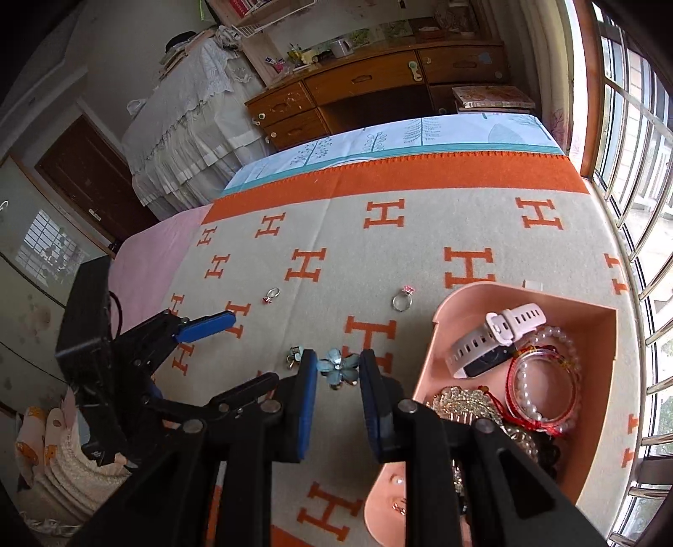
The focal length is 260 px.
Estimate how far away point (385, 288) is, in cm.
23.3
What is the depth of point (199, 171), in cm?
131.5
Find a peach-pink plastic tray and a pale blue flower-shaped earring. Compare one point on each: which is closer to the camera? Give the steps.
Peach-pink plastic tray: at (452, 323), depth ≈ 17.2 cm
Pale blue flower-shaped earring: at (340, 369), depth ≈ 12.9 cm
Comparison: 12.9 < 17.2
Closer: pale blue flower-shaped earring
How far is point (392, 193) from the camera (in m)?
0.29
